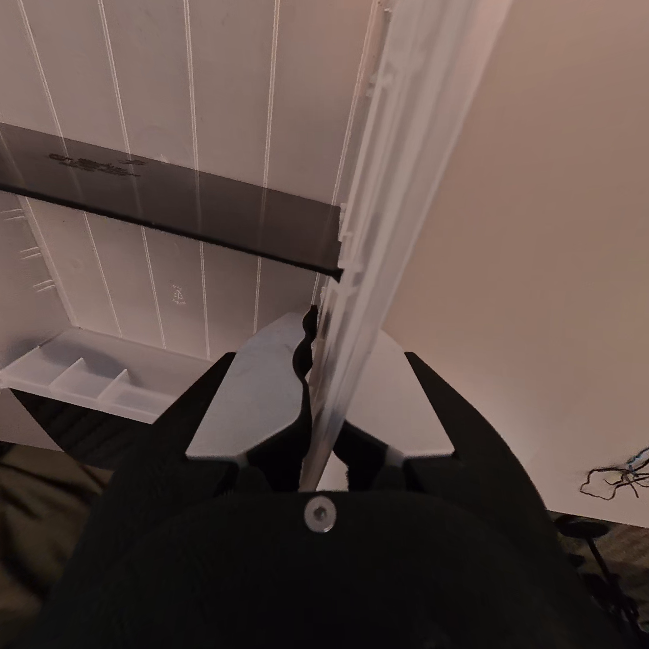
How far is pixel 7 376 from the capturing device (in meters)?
0.166

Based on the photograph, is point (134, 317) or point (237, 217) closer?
point (237, 217)

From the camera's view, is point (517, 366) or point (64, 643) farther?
point (517, 366)

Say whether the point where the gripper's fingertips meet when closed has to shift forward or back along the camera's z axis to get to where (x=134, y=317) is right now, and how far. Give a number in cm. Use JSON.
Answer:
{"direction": "forward", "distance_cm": 5.5}

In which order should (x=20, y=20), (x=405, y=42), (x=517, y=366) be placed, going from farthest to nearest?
(x=517, y=366)
(x=20, y=20)
(x=405, y=42)

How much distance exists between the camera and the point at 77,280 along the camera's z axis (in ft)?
0.613

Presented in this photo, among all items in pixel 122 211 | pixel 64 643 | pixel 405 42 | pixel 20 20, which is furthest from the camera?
pixel 20 20

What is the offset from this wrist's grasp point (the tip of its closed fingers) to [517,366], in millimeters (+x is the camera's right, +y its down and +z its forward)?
(129, 35, 36)

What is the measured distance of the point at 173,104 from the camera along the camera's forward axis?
4.88 inches

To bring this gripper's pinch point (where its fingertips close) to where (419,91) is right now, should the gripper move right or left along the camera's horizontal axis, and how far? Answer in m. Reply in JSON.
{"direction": "right", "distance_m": 0.017}

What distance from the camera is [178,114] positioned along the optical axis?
0.126 m

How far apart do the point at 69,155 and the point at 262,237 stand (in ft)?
0.331

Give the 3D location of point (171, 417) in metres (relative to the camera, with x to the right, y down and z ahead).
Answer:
(-0.041, 0.025, 0.073)

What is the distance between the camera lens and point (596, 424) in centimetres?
20.4

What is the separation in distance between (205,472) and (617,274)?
0.667ft

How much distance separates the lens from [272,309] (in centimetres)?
17.8

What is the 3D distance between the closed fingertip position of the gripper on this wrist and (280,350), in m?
0.053

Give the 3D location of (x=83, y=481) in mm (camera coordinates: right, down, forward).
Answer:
(-377, 246, 427)

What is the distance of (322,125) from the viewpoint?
0.120m

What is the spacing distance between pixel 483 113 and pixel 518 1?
0.099 feet

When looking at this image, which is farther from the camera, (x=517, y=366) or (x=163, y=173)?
(x=517, y=366)

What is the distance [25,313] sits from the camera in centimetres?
17.4

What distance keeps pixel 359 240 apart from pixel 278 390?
4.8cm

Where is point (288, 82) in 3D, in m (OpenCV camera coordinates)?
(-0.015, -0.101, 0.114)

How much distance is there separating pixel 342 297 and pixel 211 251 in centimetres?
11.6

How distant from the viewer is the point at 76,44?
11.7 centimetres

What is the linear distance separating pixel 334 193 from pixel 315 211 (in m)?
0.020
